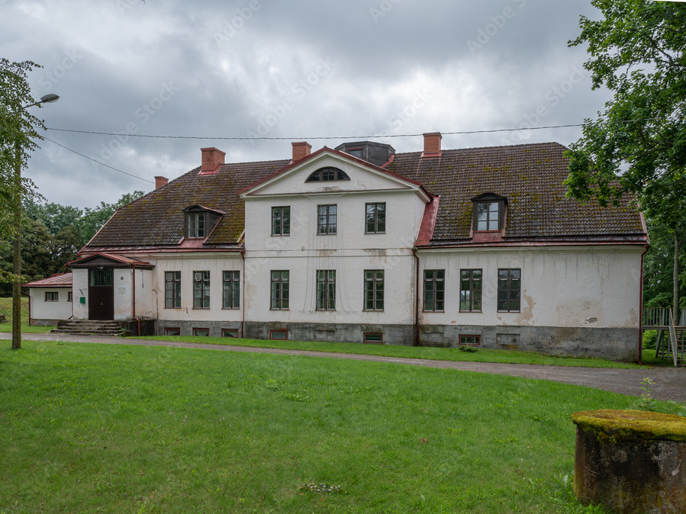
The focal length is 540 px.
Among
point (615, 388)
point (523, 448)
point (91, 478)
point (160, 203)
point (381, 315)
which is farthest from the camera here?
point (160, 203)

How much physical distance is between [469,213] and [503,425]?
632 inches

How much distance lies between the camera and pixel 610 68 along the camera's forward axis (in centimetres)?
1618

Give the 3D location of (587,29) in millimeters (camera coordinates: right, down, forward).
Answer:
(7241, -6735, 16141)

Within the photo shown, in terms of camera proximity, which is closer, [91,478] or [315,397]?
[91,478]

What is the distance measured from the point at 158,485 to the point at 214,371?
20.3ft

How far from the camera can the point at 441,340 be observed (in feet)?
75.1

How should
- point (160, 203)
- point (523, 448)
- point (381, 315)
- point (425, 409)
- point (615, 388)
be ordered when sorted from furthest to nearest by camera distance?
point (160, 203), point (381, 315), point (615, 388), point (425, 409), point (523, 448)

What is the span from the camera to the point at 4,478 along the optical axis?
6049 mm

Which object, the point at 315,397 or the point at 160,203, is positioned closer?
the point at 315,397

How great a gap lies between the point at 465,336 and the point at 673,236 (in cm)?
2227

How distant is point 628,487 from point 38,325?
31948 mm

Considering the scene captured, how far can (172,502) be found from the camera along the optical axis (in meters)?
5.65

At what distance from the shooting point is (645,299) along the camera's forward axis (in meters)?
41.3

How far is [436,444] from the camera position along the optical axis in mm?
7516

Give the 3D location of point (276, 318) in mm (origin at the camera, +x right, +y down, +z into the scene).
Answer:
(-3057, 2827, 24910)

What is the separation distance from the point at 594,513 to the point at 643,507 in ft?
1.45

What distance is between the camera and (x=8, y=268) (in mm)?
42548

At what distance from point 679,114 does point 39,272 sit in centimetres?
4875

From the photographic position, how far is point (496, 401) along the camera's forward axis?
33.7 ft

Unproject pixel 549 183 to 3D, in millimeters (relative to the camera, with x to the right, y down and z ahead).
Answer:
(9058, -3239, 23981)

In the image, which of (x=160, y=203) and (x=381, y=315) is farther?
(x=160, y=203)

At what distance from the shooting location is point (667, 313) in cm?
2149
